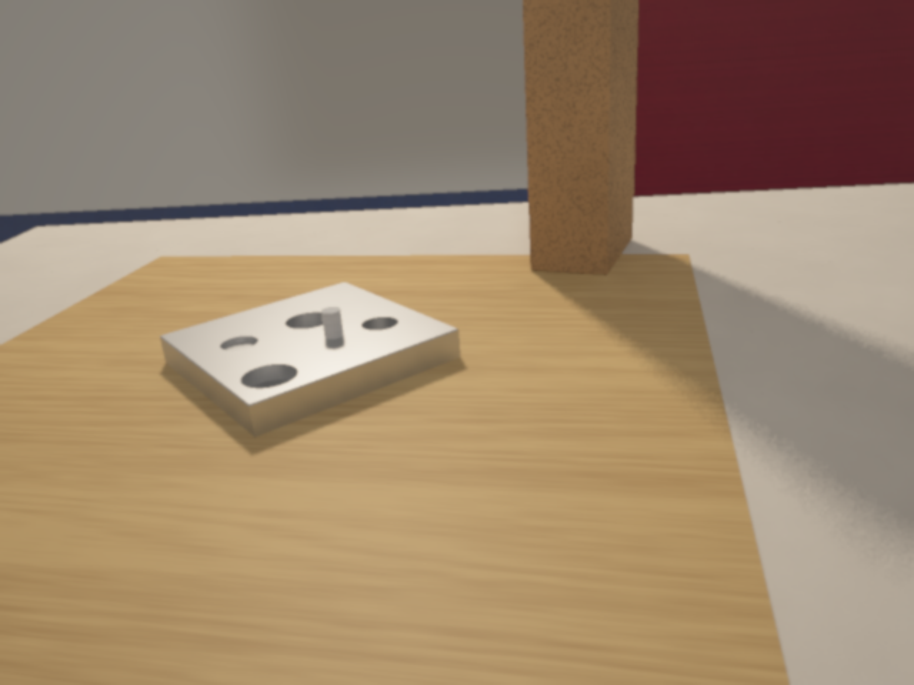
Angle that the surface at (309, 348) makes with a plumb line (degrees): 90
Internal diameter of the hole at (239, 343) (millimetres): 17
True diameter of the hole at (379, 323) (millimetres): 17
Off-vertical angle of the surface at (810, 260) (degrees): 90
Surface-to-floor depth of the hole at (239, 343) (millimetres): 3
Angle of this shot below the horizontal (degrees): 23
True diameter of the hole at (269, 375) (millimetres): 23
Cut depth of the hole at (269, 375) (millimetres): 7
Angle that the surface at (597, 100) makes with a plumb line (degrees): 0
